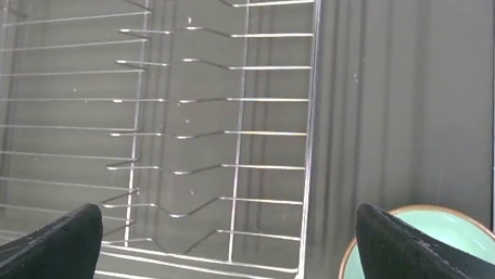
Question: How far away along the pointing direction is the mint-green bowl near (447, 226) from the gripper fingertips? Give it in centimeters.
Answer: roughly 7.1 centimeters

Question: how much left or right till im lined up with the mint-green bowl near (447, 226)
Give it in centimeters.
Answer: right 15.1 centimeters

